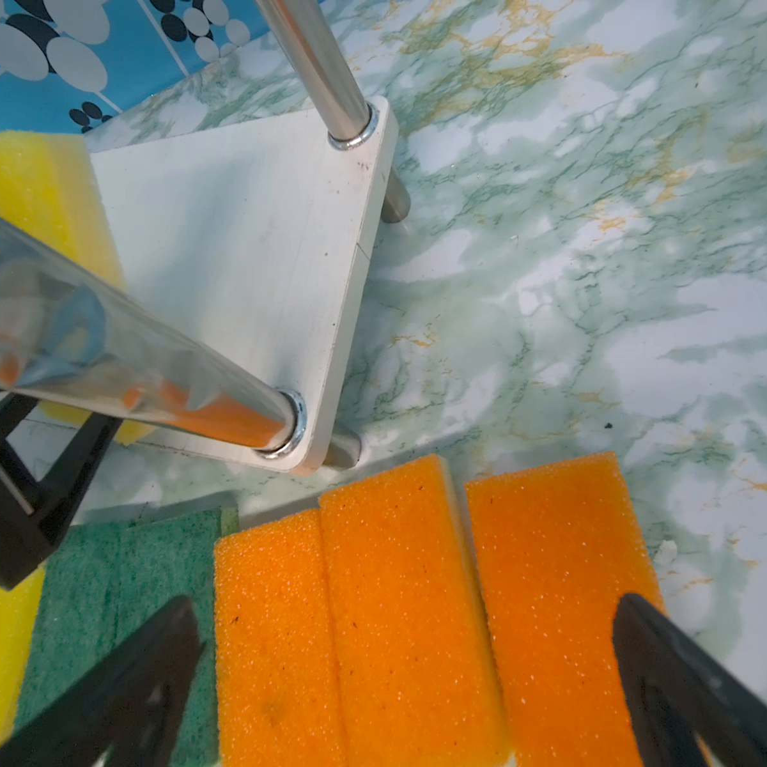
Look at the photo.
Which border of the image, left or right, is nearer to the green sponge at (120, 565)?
left
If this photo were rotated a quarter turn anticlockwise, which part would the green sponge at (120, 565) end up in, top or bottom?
bottom
